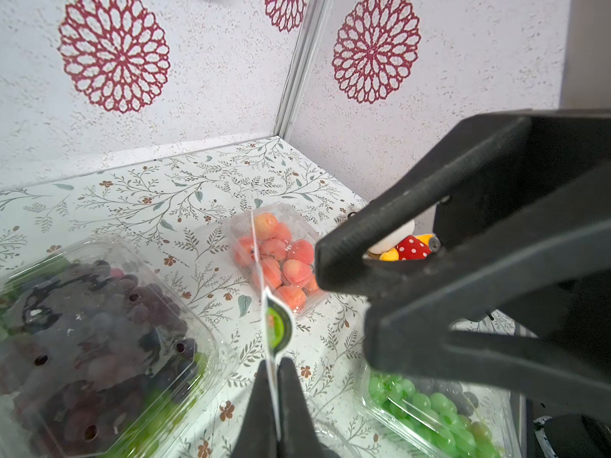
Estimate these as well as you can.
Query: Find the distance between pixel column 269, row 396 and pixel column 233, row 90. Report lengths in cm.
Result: 66.1 cm
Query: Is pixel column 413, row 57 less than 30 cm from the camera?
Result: nope
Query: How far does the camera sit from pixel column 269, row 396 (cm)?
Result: 6.7 cm
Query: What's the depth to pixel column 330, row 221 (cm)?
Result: 56.1 cm
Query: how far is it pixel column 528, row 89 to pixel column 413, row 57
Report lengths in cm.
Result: 21.3 cm
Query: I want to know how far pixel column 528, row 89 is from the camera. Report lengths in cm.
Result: 48.9 cm
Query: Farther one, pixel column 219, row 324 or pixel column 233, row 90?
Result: pixel column 233, row 90
